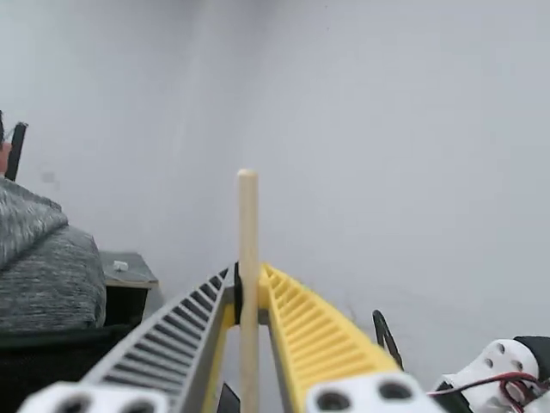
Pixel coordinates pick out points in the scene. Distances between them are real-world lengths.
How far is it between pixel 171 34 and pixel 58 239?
139.1 cm

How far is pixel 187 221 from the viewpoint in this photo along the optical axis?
173.4 cm

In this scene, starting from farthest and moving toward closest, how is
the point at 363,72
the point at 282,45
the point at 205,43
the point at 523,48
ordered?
1. the point at 205,43
2. the point at 282,45
3. the point at 363,72
4. the point at 523,48

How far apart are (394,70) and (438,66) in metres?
0.124

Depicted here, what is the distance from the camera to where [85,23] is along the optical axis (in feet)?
5.342

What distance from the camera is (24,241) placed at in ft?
1.984

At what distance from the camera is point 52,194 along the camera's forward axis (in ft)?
5.351

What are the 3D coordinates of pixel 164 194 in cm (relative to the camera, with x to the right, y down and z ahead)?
(-48.1, -3.4, 185.5)

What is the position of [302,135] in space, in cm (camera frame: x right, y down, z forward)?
(11.8, -21.5, 126.4)

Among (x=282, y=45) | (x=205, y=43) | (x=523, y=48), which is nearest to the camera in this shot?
(x=523, y=48)

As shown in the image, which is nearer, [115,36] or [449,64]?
[449,64]

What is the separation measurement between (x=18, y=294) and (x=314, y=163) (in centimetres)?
85.1

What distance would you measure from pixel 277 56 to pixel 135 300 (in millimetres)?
1186

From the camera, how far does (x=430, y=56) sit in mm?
942

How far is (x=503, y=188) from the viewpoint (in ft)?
2.522

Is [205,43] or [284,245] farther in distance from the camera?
[205,43]

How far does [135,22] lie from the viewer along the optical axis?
1.714m

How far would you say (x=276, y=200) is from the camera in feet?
4.334

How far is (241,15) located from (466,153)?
3.825ft

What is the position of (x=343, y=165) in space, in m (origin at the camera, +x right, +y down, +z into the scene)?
(0.222, -0.104, 1.111)

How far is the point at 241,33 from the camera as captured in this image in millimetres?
1610

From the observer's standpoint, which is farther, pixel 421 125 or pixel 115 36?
pixel 115 36

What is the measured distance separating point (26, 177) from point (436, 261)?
5.063 ft
